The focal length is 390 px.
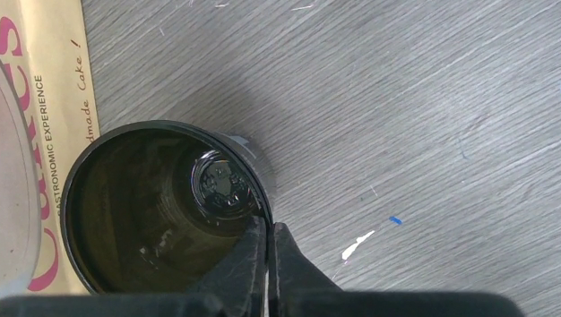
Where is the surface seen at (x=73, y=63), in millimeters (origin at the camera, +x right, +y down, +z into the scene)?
(-123, -57, 232)

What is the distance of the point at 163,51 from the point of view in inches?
9.50

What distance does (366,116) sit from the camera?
230 millimetres

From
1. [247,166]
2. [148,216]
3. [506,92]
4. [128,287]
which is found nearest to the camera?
[247,166]

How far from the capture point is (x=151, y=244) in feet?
0.61

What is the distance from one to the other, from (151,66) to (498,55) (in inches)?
7.94

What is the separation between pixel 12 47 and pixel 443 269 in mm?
265

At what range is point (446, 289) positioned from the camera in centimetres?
23.9

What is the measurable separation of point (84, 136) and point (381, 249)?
198 millimetres

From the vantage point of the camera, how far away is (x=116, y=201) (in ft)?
0.57

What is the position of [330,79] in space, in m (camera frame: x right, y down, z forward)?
(0.029, -0.046, 0.230)

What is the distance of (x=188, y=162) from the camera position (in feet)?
0.67

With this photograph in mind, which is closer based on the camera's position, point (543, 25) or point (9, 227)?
point (9, 227)

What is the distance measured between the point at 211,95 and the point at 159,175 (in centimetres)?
6.9

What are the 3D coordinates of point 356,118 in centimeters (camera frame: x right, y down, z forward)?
(4.5, -2.3, 23.1)

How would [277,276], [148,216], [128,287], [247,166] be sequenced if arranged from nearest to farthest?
[277,276], [247,166], [128,287], [148,216]

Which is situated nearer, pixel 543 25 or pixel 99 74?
pixel 543 25

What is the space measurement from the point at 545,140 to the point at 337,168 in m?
0.12

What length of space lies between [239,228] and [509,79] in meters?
0.17

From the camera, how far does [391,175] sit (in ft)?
0.77

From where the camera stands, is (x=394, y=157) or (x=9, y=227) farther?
(x=394, y=157)

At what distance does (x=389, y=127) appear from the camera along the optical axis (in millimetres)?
229

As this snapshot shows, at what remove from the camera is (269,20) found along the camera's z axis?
230mm
